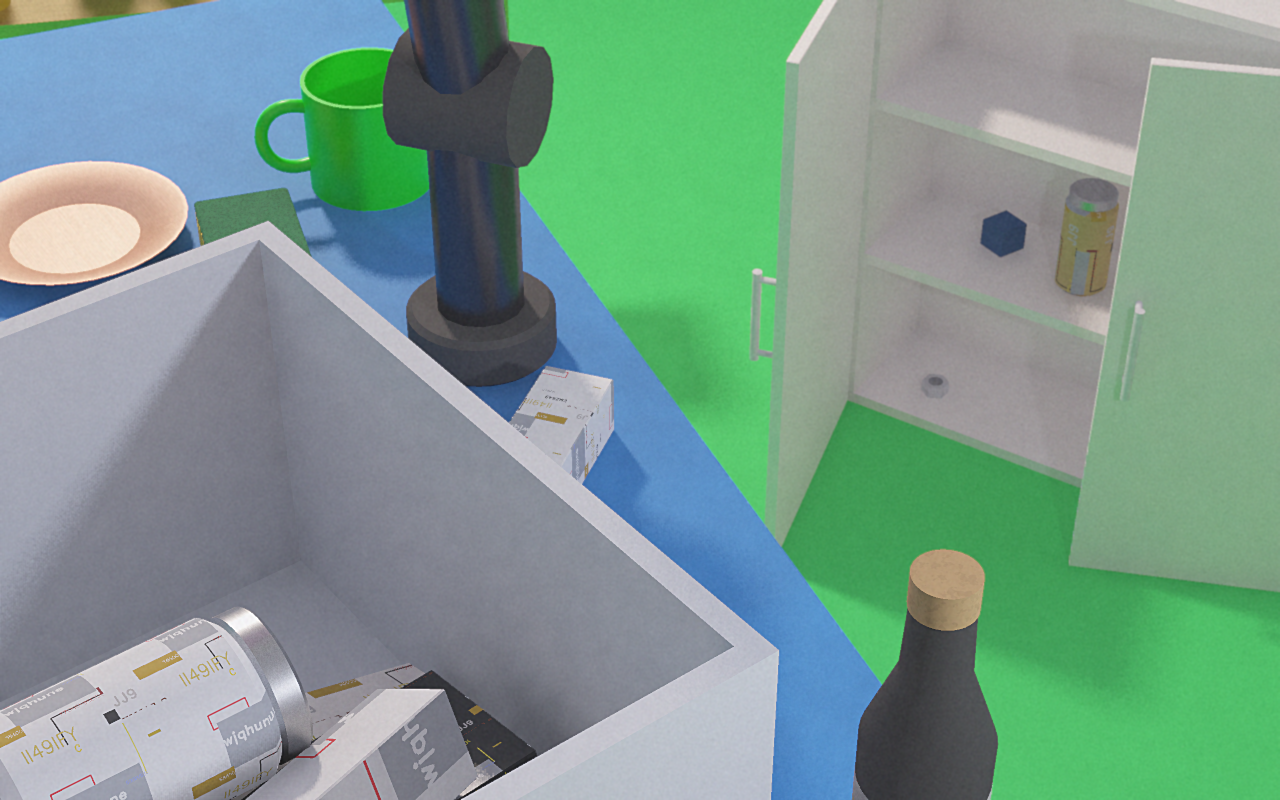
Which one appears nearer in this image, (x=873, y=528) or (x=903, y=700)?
(x=903, y=700)

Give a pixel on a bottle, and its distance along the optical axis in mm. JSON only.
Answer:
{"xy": [931, 696], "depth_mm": 865}

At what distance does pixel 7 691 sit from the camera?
3.623ft

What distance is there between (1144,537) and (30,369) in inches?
70.70

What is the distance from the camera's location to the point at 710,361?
116.02 inches

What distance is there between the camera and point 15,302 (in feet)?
4.612

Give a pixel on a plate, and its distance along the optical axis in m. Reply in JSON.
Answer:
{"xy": [85, 221], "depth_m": 1.479}

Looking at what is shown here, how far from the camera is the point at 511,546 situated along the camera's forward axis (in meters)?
0.959

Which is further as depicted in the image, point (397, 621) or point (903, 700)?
point (397, 621)

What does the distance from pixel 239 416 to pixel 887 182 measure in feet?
5.609

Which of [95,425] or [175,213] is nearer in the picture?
[95,425]

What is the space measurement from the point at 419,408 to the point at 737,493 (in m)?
0.313

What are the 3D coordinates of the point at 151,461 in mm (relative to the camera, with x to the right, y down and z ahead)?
(-254, 32, 1090)

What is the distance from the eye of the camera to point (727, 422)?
9.302 ft

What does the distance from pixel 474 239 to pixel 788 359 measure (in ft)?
3.892

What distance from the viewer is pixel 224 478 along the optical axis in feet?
3.698

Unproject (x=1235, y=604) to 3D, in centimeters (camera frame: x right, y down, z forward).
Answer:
(72.4, 24.9, 254.8)

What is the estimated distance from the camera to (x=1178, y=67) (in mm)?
2176

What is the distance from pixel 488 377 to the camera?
132.2cm
